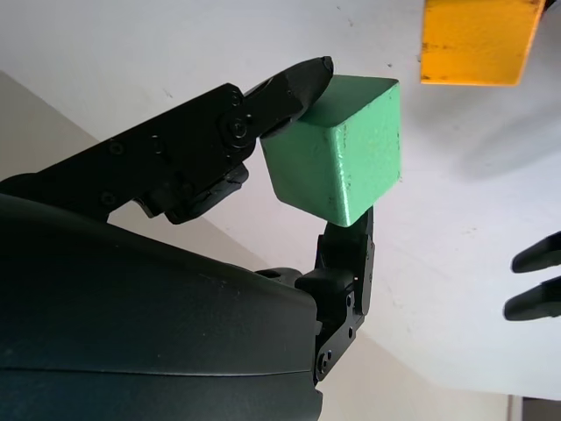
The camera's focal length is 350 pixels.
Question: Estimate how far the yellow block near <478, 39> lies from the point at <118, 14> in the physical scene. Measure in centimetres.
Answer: about 37.2 centimetres

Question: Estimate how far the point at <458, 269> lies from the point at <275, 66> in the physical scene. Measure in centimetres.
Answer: about 33.0 centimetres

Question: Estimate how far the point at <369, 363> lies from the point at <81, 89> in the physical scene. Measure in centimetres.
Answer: about 74.4 centimetres

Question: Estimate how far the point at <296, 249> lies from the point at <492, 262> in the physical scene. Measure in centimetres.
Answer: about 28.6 centimetres

